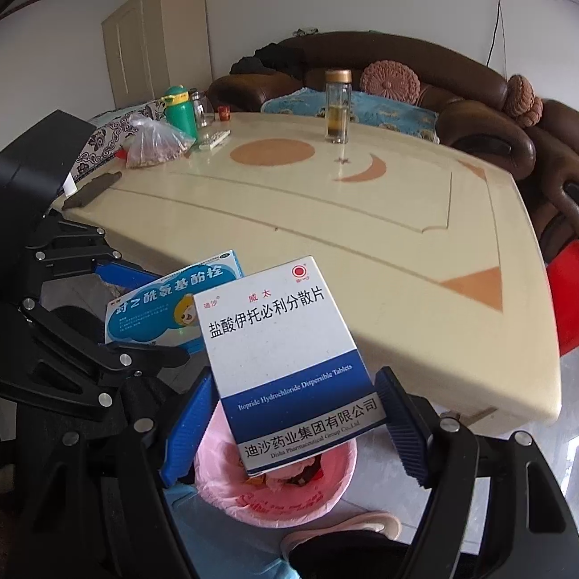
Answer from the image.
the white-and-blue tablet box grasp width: 59 millimetres.
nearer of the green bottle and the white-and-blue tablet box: The white-and-blue tablet box.
